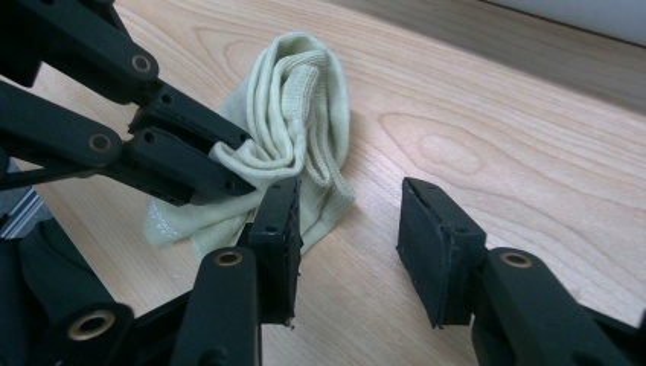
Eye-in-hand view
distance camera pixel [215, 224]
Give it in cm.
Approx. 13.0 cm.
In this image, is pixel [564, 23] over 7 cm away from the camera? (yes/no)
Yes.
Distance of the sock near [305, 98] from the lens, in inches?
Approx. 4.5 in.
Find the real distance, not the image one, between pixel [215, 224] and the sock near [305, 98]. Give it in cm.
Approx. 6.0 cm.
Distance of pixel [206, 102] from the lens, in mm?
Approx. 170 mm.
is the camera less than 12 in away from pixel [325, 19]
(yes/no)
Yes.
